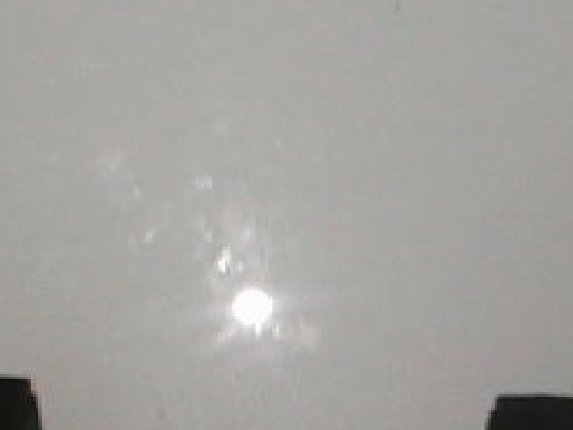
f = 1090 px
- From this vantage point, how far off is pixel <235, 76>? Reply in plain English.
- From the lens, pixel <235, 76> is about 56.7 centimeters away.
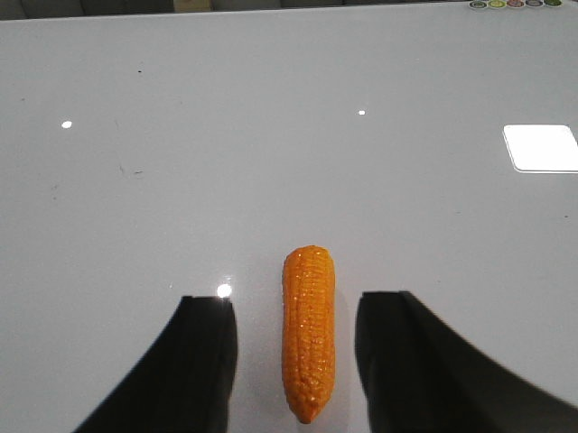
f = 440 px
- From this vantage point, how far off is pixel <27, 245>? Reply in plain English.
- From the lens, pixel <27, 245> is about 45.1 centimeters away.
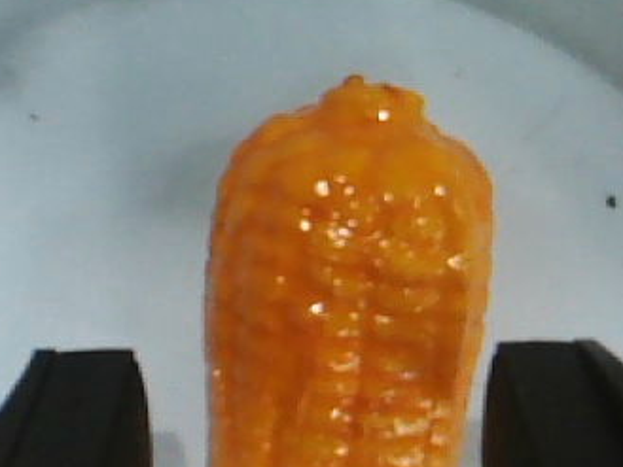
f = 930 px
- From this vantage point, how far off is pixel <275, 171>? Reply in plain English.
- From the lens, pixel <275, 171> is about 12.4 centimeters away.
